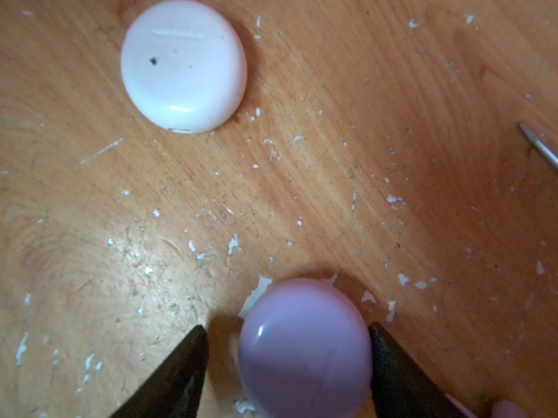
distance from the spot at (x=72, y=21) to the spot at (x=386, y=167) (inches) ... 6.4
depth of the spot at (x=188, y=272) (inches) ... 4.1
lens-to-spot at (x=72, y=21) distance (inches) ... 4.5
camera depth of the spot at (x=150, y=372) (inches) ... 4.0
